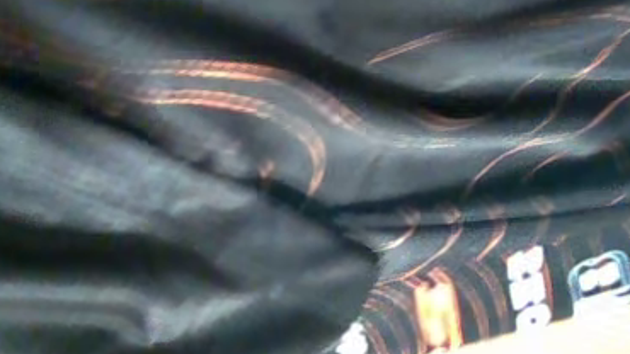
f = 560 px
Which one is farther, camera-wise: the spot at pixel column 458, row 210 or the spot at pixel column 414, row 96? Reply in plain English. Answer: The spot at pixel column 458, row 210 sits farther back.
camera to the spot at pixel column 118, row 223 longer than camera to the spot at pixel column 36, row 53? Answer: yes
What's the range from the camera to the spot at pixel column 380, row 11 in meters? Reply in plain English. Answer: Roughly 0.131 meters from the viewpoint.
